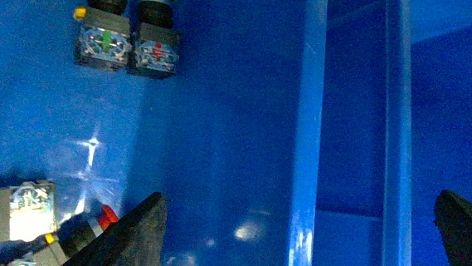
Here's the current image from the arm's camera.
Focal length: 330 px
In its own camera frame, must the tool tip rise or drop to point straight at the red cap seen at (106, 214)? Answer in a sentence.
Move the hand down.
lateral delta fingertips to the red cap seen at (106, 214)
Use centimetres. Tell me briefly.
Maybe 12.8 cm left.
